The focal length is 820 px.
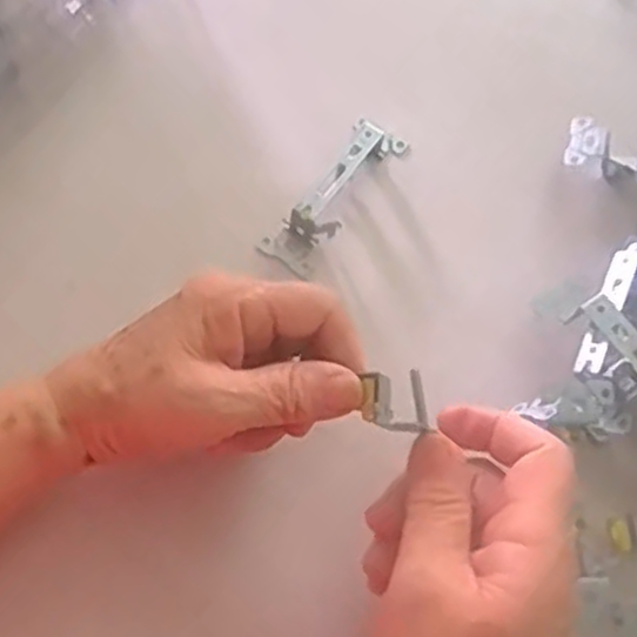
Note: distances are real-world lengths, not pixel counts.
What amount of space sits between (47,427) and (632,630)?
263 mm

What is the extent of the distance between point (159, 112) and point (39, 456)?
0.23 metres

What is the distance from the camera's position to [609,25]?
52.0 cm

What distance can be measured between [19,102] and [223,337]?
0.22 meters

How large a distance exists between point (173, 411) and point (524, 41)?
33.7 cm

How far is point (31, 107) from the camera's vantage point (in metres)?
0.45

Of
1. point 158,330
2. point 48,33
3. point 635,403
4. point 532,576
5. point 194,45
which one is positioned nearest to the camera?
point 532,576

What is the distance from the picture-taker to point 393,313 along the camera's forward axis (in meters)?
0.43

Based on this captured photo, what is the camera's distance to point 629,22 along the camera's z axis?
1.711 ft

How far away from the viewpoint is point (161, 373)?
1.038 ft

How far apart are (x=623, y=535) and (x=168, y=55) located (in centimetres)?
35.5

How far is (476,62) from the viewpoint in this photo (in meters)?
0.51

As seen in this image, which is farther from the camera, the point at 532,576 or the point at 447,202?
the point at 447,202

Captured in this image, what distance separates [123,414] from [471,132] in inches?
11.04

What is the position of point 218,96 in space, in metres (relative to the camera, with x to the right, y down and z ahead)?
(-0.060, -0.130, 0.483)

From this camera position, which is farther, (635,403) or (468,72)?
(468,72)

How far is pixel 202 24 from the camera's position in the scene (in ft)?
1.64

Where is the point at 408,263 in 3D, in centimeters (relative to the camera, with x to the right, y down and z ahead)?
(4.8, -2.9, 44.9)

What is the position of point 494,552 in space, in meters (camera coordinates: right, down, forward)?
(0.063, 0.085, 0.301)

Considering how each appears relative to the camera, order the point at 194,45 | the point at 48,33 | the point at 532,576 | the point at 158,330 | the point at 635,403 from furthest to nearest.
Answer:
the point at 194,45 → the point at 48,33 → the point at 635,403 → the point at 158,330 → the point at 532,576

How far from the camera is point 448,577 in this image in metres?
0.29

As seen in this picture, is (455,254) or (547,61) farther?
(547,61)

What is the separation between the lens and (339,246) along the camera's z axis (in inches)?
17.47
